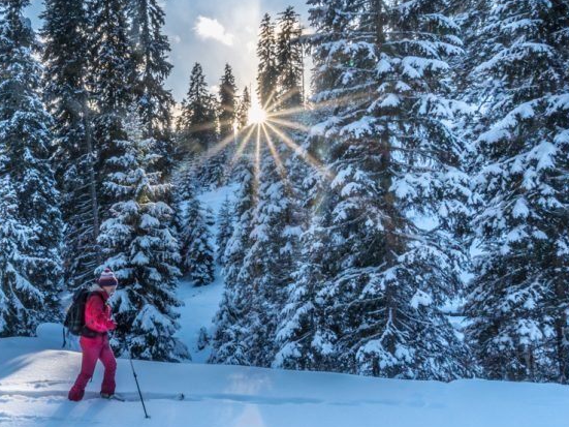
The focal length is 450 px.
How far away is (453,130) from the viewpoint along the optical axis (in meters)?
13.2

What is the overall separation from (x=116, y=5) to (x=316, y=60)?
42.4ft

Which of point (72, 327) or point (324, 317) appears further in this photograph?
point (324, 317)

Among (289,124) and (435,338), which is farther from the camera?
(289,124)

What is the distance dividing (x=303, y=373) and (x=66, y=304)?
18577mm

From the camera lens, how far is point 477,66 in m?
12.9

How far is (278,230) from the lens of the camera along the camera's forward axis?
1841 centimetres

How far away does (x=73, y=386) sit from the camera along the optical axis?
22.0ft

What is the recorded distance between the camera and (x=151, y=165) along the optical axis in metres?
17.9

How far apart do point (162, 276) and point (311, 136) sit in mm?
8692

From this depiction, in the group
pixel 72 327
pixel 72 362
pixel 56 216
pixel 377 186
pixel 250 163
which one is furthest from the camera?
pixel 250 163

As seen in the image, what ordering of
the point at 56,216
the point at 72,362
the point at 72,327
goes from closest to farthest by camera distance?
the point at 72,327 → the point at 72,362 → the point at 56,216

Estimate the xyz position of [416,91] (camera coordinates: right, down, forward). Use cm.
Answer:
(297, -286, 1107)

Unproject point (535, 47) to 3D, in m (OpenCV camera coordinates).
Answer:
(5.71, -3.91, 11.57)

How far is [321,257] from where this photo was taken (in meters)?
11.4

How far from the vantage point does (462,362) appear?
11794 mm

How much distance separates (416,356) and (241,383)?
4.33m

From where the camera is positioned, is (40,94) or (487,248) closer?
(487,248)

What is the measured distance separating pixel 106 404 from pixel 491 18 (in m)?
12.9

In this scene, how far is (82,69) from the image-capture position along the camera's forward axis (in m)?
18.8

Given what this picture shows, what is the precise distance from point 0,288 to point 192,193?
122ft

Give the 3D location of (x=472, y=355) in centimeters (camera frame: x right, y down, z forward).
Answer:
(454, 350, 1246)

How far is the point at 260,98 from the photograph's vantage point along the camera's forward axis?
42.2 m
